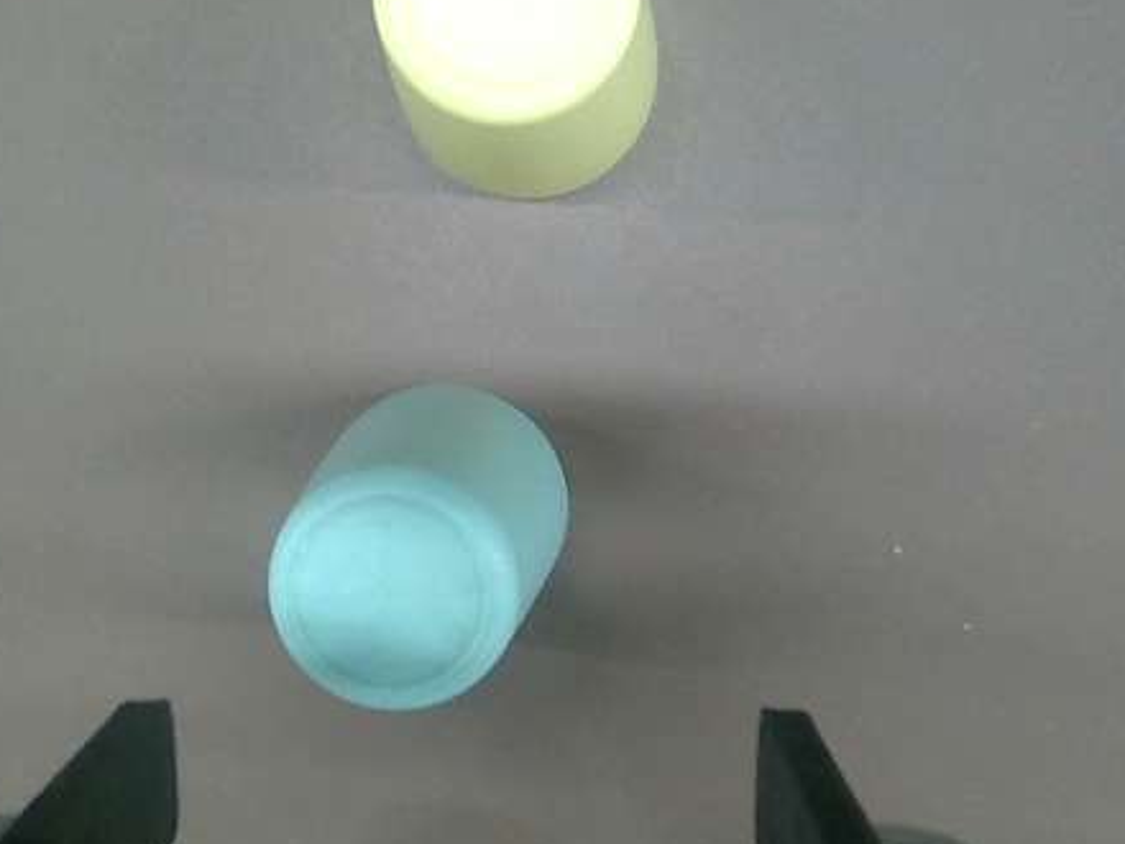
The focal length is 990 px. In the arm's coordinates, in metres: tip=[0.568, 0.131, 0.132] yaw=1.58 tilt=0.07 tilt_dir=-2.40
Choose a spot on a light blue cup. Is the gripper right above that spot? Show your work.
Light blue cup: pixel (418, 546)
Going straight down, the gripper lands at: (500, 628)
Gap right in the picture ≈ -0.018 m
Gap up in the picture ≈ 0.019 m
Picture right, in the arm's axes = (cos(yaw), sin(yaw)) = (cos(1.58), sin(1.58)) = (-0.009, 1.000)
Picture up, in the arm's axes = (-sin(yaw), cos(yaw)) = (-1.000, -0.009)
Move = gap right * picture right + gap up * picture up = -0.018 * (-0.009, 1.000) + 0.019 * (-1.000, -0.009) = (-0.019, -0.018) m
Goal = tip + move = (0.568, 0.131) + (-0.019, -0.018) = (0.549, 0.113) m
Distance to move = sqrt((-0.019)^2 + (-0.018)^2) = 0.026 m
Lined up (within 0.02 m)? 0.026 >= 0.02, so no
